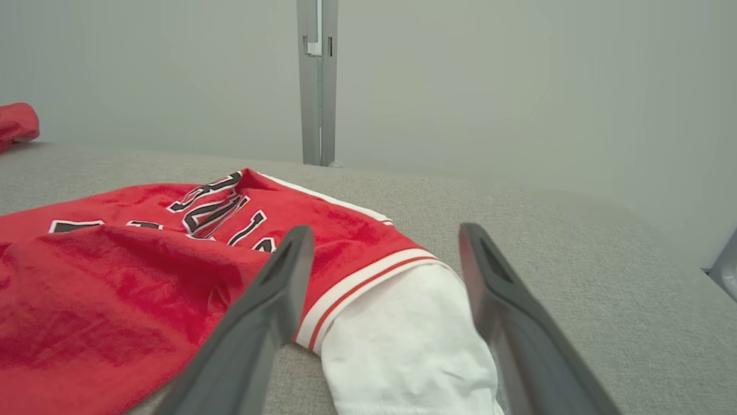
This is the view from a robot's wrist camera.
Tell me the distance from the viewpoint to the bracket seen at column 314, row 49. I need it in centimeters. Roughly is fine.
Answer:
Estimated at 73 cm.
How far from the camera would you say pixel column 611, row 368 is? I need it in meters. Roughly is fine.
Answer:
Roughly 0.24 m from the viewpoint.
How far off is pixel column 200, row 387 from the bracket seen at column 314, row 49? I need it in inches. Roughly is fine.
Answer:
30 in or so.
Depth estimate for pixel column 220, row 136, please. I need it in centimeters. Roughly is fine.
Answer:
Looks like 83 cm.
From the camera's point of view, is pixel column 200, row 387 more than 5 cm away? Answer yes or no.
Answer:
Yes.
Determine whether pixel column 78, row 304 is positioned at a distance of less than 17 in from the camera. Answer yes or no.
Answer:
Yes.
